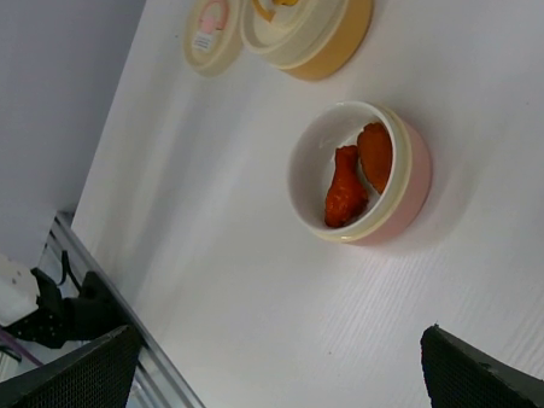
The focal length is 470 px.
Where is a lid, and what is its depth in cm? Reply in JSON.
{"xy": [284, 24], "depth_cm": 41.7}
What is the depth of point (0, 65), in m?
0.724
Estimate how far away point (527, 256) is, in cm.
32.5
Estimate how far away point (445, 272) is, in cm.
36.4
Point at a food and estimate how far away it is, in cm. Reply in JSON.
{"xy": [345, 198], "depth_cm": 38.7}
